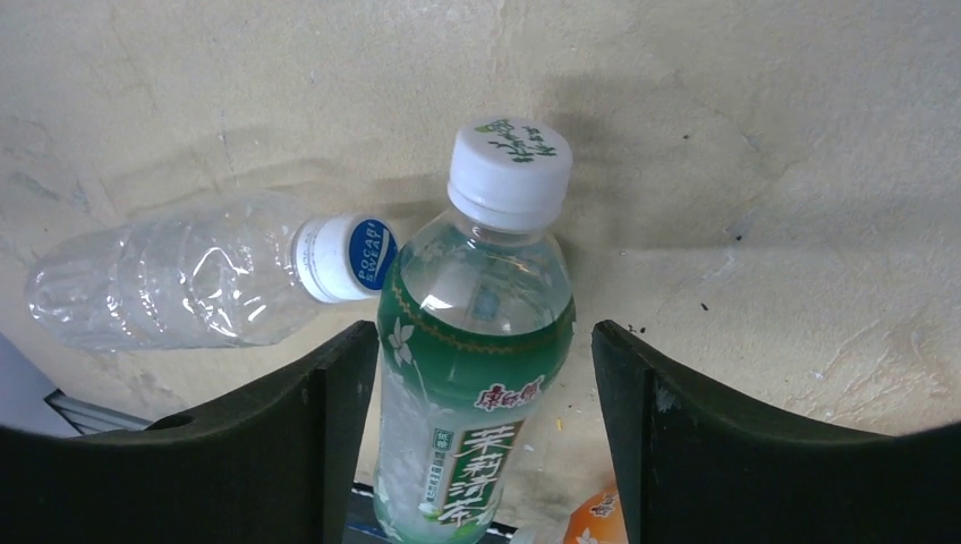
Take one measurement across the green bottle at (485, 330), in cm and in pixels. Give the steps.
Actual size ≈ 5.8 cm
Opposite edges: (378, 328), (572, 333)
Apparent size = √((572 − 378)² + (333 − 328)²) = 194 px
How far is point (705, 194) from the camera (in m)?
0.14
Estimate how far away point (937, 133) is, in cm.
11.5
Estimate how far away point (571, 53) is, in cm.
13.5
